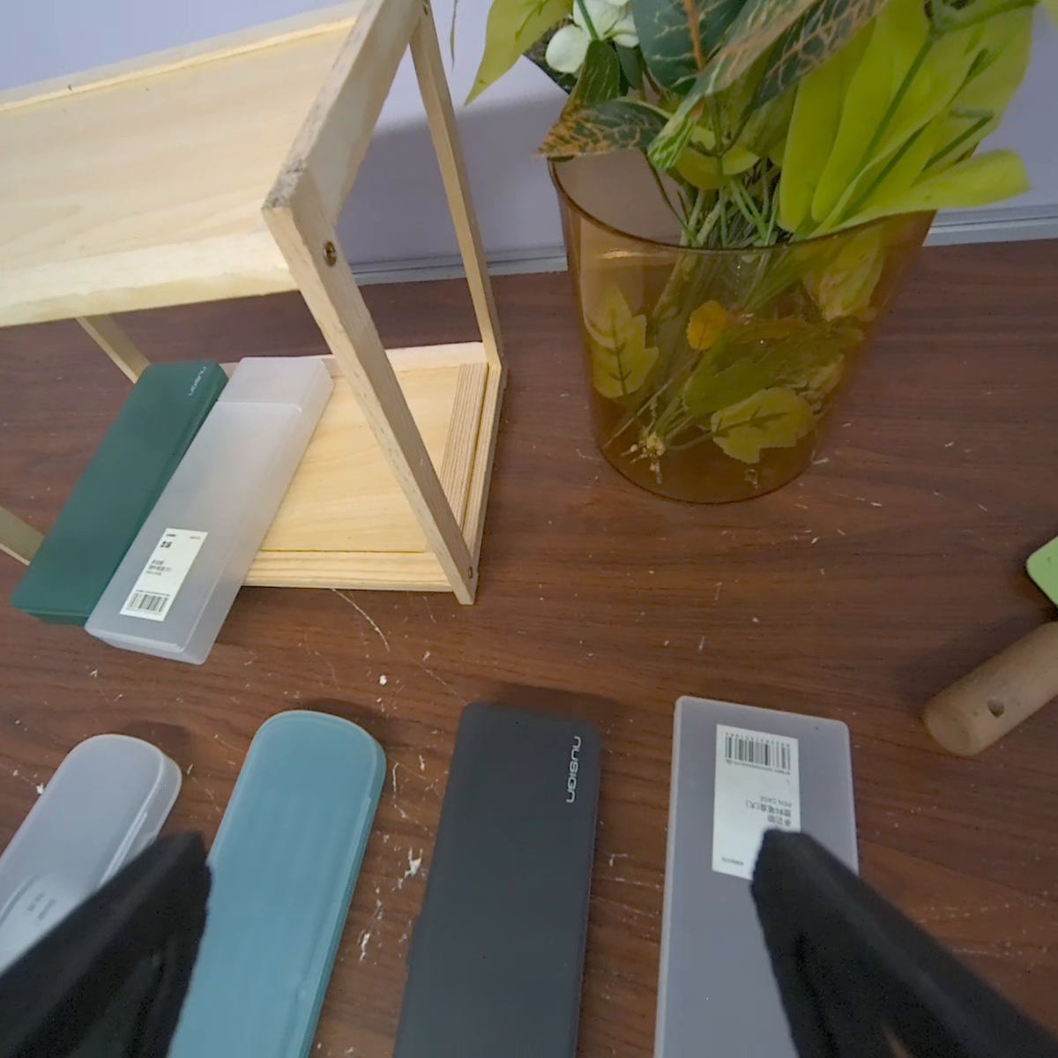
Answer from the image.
Q: Which side edge of the image, right or left, would the wooden handle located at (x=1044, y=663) reach first if pushed sideways along the shortest route out?
Options: right | left
A: right
Q: Would the gripper need to open less wide for the labelled frosted case located at (x=168, y=597) than for the wooden handle?
Options: yes | no
A: no
Q: To keep the part of the teal case located at (x=286, y=857) in the shot while discarding one half, right or left, which half goes?
Options: right | left
A: right
Q: Would the horizontal pixel coordinate of the centre be smaller than that of the wooden handle?
Options: no | yes
A: yes
Q: If a camera's view just spans the labelled frosted case located at (x=168, y=597), would the wooden handle at that same distance fit inside it too?
Options: yes | no
A: yes
